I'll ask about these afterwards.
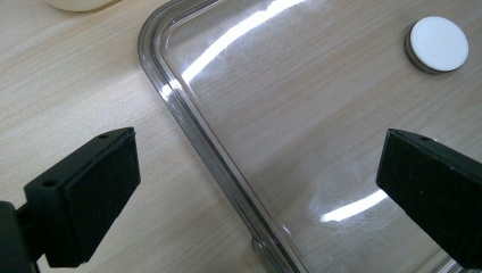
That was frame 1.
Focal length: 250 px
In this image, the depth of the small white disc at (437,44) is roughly 145 millimetres.
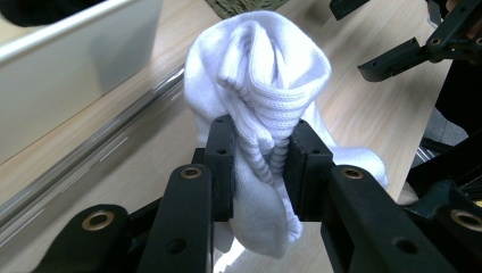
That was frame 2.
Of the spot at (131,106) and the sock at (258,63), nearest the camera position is the sock at (258,63).
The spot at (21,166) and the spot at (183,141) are 89 millimetres apart.
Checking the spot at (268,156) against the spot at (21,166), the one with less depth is the spot at (268,156).
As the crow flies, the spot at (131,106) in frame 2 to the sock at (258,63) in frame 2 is 110 millimetres.
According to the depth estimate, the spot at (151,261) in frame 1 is 118 millimetres from the camera.
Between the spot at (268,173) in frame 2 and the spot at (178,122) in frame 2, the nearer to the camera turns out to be the spot at (268,173) in frame 2.
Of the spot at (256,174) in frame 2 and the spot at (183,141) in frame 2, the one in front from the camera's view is the spot at (256,174) in frame 2.
